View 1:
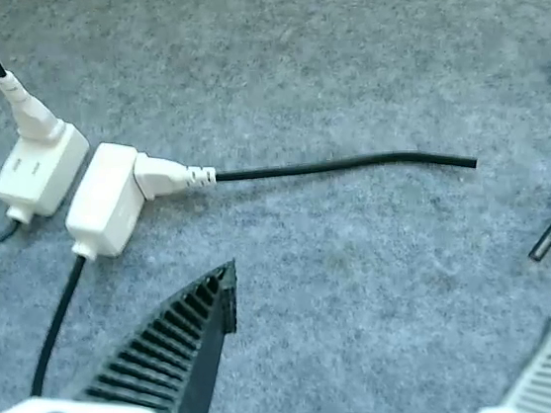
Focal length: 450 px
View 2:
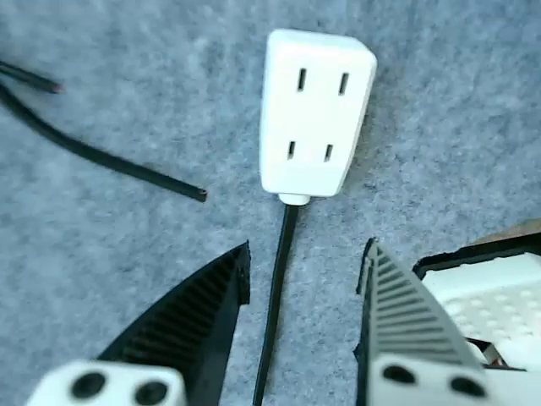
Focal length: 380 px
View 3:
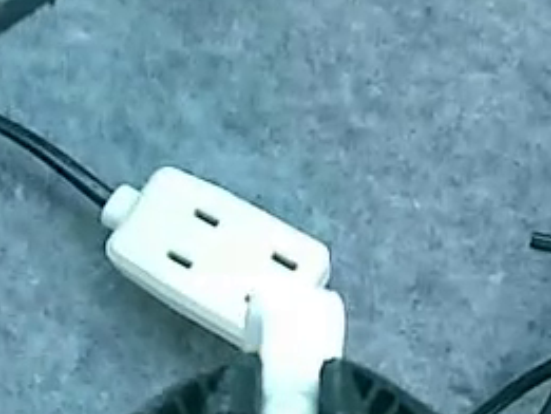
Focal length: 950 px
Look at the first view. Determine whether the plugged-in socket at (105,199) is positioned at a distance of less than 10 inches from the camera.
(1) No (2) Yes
(2)

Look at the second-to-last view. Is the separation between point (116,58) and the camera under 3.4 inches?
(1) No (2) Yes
(1)

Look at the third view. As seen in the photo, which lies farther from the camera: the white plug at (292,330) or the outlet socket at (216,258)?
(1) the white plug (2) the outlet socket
(2)

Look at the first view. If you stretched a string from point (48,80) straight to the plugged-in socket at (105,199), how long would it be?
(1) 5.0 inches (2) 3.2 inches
(1)

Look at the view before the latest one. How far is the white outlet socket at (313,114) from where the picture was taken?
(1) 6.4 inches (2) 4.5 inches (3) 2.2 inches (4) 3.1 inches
(2)

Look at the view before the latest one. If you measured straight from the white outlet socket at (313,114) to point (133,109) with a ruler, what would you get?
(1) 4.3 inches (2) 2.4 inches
(2)

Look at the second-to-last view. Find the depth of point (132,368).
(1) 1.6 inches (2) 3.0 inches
(2)

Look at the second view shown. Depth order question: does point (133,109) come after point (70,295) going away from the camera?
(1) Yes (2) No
(2)

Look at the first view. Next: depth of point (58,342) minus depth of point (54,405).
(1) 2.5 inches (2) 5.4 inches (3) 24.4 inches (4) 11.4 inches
(2)

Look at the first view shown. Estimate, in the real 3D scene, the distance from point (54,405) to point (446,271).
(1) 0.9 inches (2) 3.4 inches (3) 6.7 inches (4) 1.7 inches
(3)

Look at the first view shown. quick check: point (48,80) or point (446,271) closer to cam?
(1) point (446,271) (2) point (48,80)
(1)

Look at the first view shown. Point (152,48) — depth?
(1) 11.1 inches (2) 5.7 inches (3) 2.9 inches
(1)

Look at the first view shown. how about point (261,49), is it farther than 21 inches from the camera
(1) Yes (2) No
(2)

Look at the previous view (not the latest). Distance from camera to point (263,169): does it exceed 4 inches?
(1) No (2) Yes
(2)

